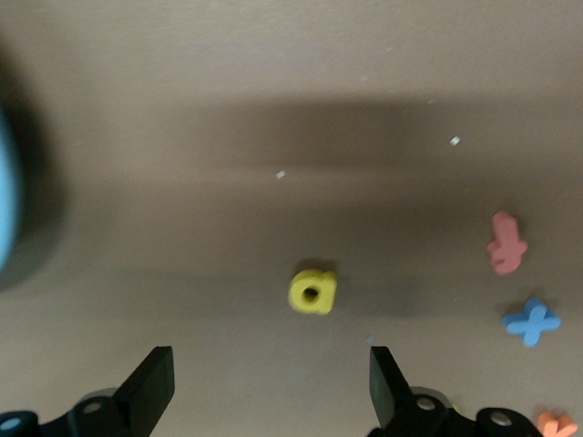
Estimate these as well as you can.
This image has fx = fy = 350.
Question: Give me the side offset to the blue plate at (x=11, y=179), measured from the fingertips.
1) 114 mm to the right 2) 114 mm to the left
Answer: 2

